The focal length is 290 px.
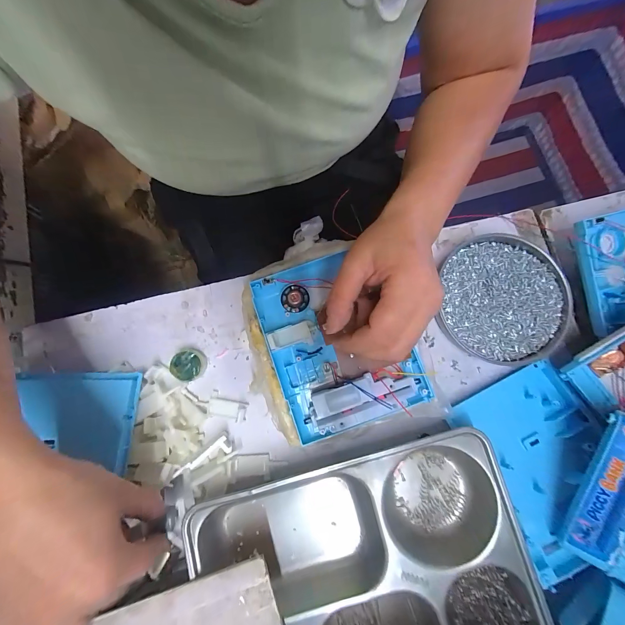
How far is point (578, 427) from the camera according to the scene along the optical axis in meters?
0.29

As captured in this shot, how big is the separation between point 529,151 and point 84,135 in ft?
4.59

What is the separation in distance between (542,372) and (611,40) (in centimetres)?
112.0

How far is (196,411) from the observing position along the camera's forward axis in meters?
0.30

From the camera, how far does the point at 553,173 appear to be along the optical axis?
103.4cm

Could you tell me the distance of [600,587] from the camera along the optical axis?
0.789 ft

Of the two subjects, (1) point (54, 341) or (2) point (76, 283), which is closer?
(1) point (54, 341)

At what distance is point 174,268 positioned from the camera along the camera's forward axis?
35.33 inches

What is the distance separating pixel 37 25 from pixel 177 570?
1.352ft

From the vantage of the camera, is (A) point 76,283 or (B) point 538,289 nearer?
(B) point 538,289

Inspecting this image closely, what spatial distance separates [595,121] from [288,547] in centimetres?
134.4

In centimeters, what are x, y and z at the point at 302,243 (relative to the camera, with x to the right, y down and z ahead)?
(-1.1, -7.4, 31.4)

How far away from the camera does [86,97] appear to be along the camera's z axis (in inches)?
7.06

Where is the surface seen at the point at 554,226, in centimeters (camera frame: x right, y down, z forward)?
(27.8, -10.0, 33.7)

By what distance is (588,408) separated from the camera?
0.29m

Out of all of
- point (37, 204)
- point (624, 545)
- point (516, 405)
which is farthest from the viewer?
point (37, 204)

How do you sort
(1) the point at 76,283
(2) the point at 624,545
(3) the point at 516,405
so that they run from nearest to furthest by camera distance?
1. (2) the point at 624,545
2. (3) the point at 516,405
3. (1) the point at 76,283

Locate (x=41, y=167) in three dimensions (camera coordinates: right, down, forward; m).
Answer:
(-0.396, -0.212, 0.420)

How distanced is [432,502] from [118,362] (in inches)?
14.08

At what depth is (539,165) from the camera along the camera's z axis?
1.07 meters

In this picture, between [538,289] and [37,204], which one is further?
[37,204]

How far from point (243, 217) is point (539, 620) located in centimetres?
52.7

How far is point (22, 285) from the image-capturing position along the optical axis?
35.2cm
